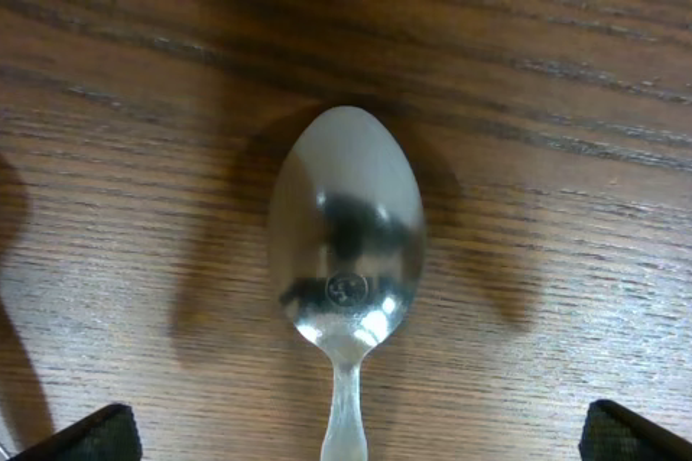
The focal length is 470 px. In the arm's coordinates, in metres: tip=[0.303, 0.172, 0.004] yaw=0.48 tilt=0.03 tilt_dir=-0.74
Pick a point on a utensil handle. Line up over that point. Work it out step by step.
Utensil handle: pixel (344, 454)
Where the gripper would land: (359, 422)
Offset right in the image ≈ -0.003 m
Offset up in the image ≈ -0.011 m
Image right, in the arm's axes = (cos(yaw), sin(yaw)) = (cos(0.48), sin(0.48)) = (0.887, 0.462)
Image up, in the arm's axes = (-sin(yaw), cos(yaw)) = (-0.462, 0.887)
Move = offset right * image right + offset up * image up = -0.003 * (0.887, 0.462) + (-0.011) * (-0.462, 0.887) = (0.002, -0.011) m
Target = tip + move = (0.303, 0.172) + (0.002, -0.011) = (0.305, 0.161) m
Length of the move = sqrt(0.002^2 + (-0.011)^2) = 0.011 m
Lined up to begin with (within 0.02 m)? 0.011 < 0.02, so yes
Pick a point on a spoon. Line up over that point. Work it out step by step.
Spoon: pixel (348, 243)
Where the gripper would land: (359, 422)
Offset right in the image ≈ -0.002 m
Offset up in the image ≈ 0.039 m
Image right, in the arm's axes = (cos(yaw), sin(yaw)) = (cos(0.48), sin(0.48)) = (0.887, 0.462)
Image up, in the arm's axes = (-sin(yaw), cos(yaw)) = (-0.462, 0.887)
Move = offset right * image right + offset up * image up = -0.002 * (0.887, 0.462) + 0.039 * (-0.462, 0.887) = (-0.020, 0.034) m
Target = tip + move = (0.303, 0.172) + (-0.020, 0.034) = (0.283, 0.206) m
Length of the move = sqrt((-0.020)^2 + 0.034^2) = 0.039 m
Lined up to begin with (within 0.02 m)? 0.039 >= 0.02, so no
